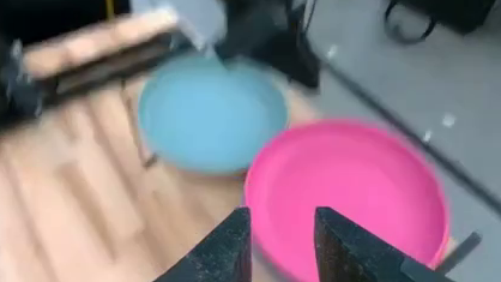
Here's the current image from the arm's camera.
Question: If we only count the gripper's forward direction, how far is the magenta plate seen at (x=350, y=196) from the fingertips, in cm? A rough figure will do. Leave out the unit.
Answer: 28

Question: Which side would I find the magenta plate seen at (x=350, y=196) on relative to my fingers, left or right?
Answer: right

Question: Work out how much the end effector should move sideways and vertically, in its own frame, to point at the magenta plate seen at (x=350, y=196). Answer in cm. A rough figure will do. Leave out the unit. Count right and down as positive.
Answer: 10, 13

